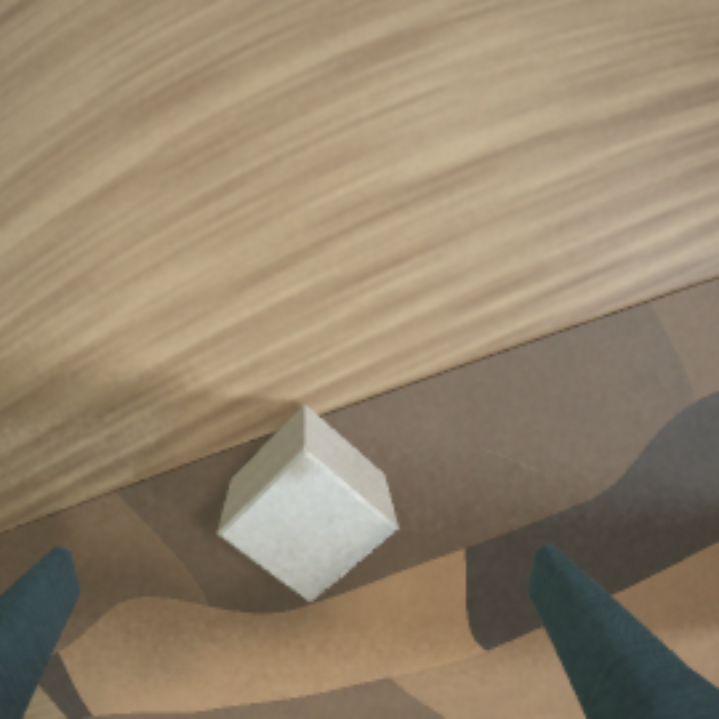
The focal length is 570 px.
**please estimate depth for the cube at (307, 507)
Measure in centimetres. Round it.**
I'd estimate 14 centimetres.

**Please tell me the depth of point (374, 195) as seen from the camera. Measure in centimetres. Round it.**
I'd say 16 centimetres.

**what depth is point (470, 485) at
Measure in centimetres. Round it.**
Its depth is about 19 centimetres.

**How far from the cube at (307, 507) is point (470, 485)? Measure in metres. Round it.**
~0.07 metres

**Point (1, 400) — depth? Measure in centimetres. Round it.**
That's 16 centimetres.

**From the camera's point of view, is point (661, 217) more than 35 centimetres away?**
No.

